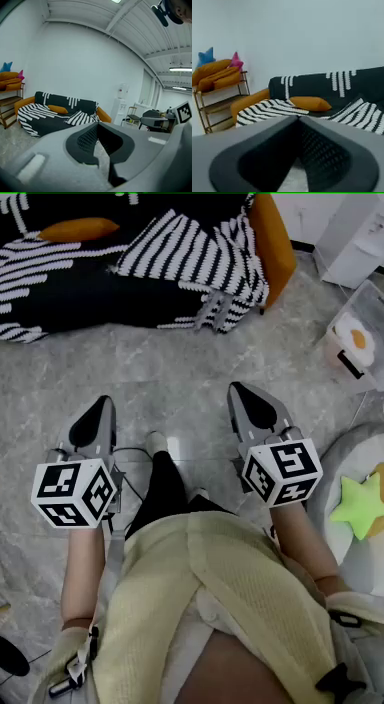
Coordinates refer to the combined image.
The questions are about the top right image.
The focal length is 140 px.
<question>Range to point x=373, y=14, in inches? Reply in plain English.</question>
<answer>From where the picture was taken, point x=373, y=14 is about 37.4 inches away.</answer>
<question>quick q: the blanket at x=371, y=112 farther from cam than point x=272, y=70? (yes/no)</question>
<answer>No.</answer>
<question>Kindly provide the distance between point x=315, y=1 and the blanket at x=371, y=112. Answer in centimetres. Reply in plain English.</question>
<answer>Between point x=315, y=1 and the blanket at x=371, y=112, the distance is 117.3 centimetres.</answer>
